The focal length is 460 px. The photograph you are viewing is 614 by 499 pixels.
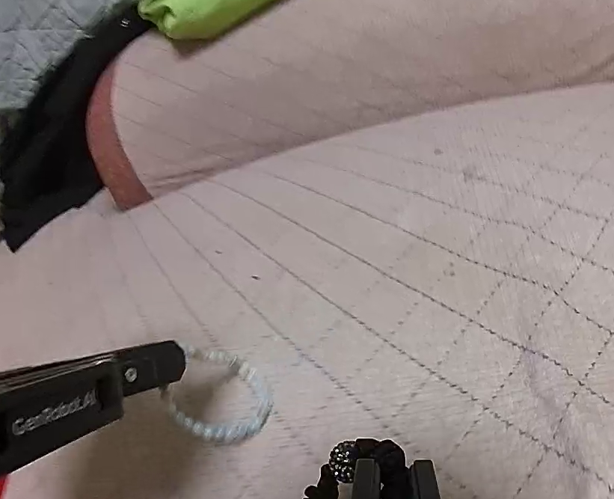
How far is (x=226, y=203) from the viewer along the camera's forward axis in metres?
0.448

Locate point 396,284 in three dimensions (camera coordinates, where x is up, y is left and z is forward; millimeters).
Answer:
(-20, -51, 259)

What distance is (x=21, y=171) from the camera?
0.697 m

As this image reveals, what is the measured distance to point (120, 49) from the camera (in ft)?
2.067

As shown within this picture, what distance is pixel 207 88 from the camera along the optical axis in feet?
1.720

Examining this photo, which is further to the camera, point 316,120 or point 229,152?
point 229,152

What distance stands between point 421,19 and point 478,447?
0.424 meters

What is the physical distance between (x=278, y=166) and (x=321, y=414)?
0.308m

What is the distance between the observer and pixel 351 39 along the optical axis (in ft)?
1.508

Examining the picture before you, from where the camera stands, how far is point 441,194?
312mm

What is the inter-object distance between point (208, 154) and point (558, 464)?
516 mm

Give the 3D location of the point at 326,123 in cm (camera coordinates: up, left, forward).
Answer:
(14.4, -1.8, 50.9)

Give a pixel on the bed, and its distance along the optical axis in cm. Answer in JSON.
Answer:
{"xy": [544, 323], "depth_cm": 19.5}

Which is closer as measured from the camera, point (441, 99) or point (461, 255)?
point (461, 255)

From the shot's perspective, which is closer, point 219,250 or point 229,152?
point 219,250

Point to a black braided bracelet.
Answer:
(372, 453)

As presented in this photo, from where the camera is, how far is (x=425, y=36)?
437 millimetres

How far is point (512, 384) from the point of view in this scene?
0.178m

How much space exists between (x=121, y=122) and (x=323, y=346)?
0.481 meters
